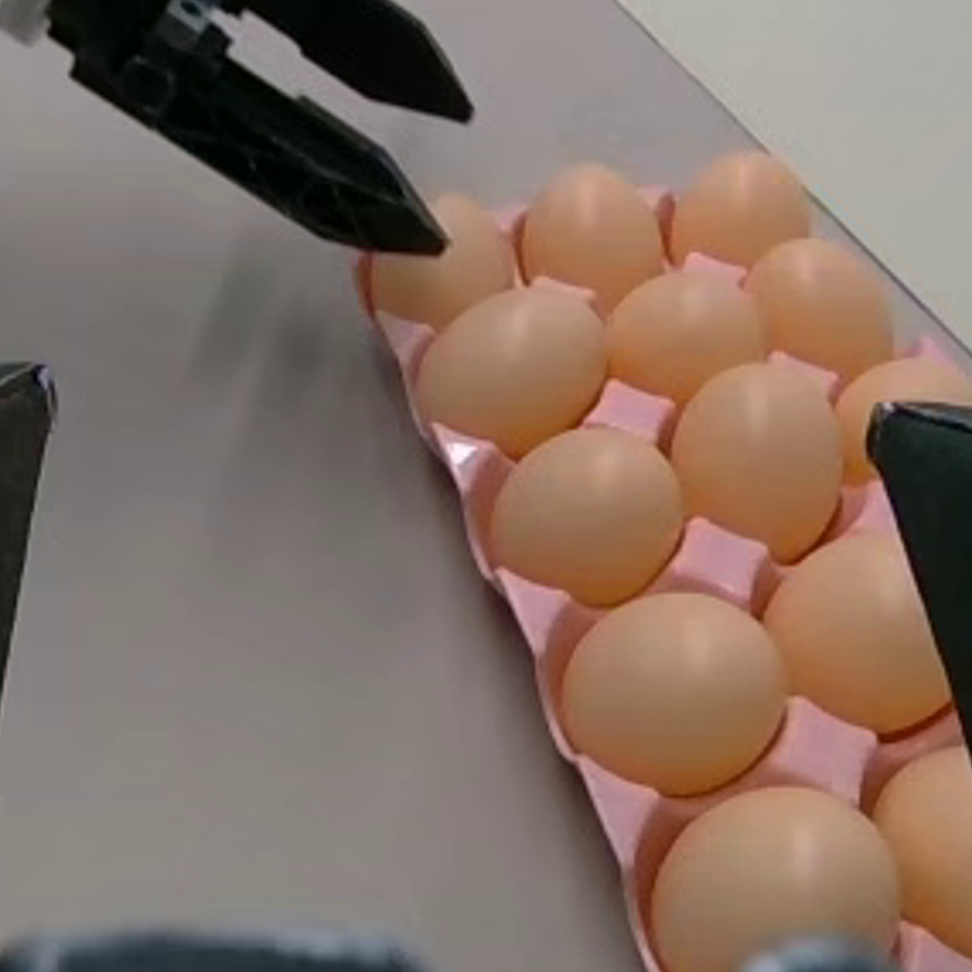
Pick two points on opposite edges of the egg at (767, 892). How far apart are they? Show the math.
Real span ≈ 4.6 cm
Edges: (652, 945), (882, 840)
Span in pixels = √((882 − 652)² + (945 − 840)²) = 253 px
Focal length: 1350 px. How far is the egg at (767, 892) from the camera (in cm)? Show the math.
Depth = focal length × real span ÷ span in pixels = 1350 × 4.6 ÷ 253 = 24.5 cm
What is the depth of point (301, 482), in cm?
35.3
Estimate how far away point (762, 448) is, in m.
0.307
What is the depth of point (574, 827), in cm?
28.5
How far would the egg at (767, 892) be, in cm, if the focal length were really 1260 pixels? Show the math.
Depth = focal length × real span ÷ span in pixels = 1260 × 4.6 ÷ 253 = 22.9 cm
